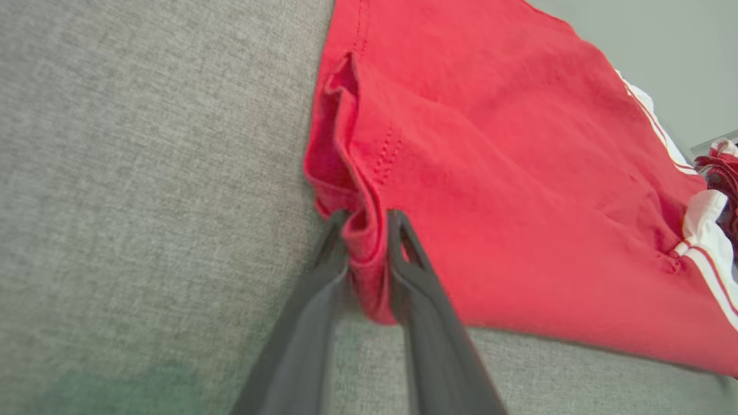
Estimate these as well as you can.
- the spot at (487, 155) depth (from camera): 15.9 cm
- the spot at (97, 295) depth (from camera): 7.8 cm
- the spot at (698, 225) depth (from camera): 24.7 cm
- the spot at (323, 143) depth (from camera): 11.9 cm
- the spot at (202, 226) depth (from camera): 9.4 cm
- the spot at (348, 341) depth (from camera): 11.0 cm
